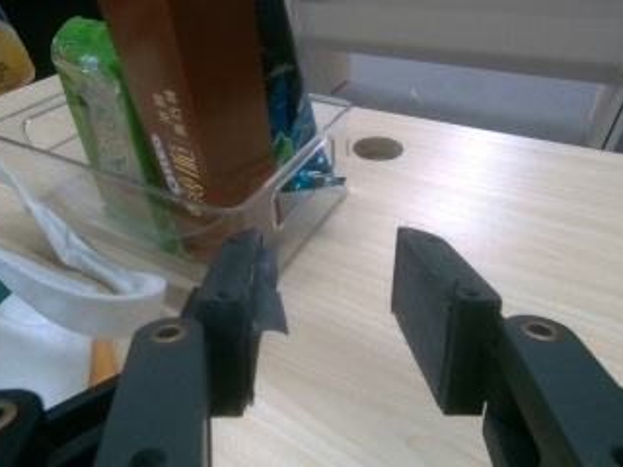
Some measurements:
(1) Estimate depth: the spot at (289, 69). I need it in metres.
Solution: 0.268 m
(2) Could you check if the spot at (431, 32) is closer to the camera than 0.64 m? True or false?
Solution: false
